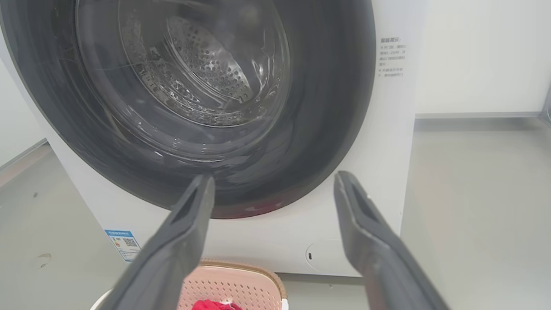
The range from the camera to the spot at (x=81, y=114) is 0.411 m.
The straight-line distance between the spot at (x=125, y=29) and the spot at (x=387, y=195) is 0.440 m.
Between the spot at (x=487, y=201) and the spot at (x=23, y=129), the one more in the foreground is the spot at (x=487, y=201).
The picture puts the spot at (x=458, y=275) at a depth of 0.557 m.
